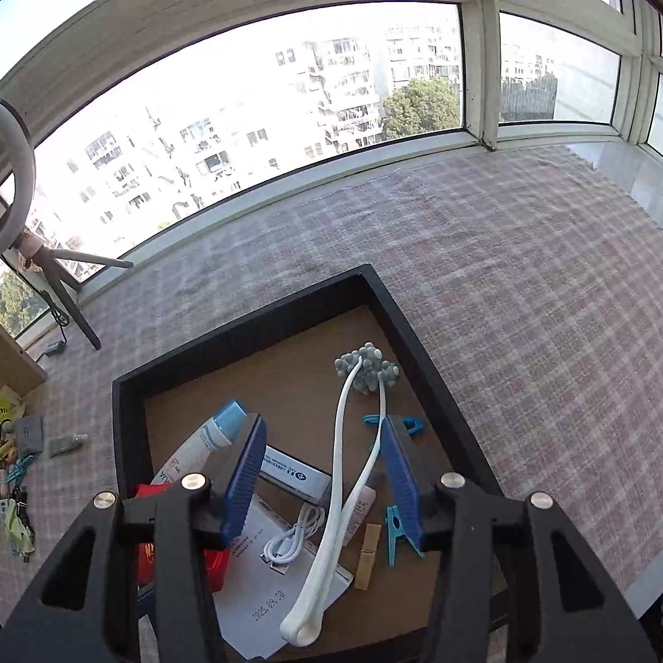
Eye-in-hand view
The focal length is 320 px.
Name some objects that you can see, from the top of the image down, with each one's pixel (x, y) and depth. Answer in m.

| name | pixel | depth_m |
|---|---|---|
| black tray | [294, 314] | 0.319 |
| blue plastic clothespin | [413, 426] | 0.257 |
| white tube with blue cap | [220, 430] | 0.265 |
| white small box | [311, 484] | 0.193 |
| blue plastic clothespin | [395, 528] | 0.211 |
| wooden clothespin | [372, 534] | 0.213 |
| white usb cable | [284, 547] | 0.186 |
| red pouch | [216, 562] | 0.170 |

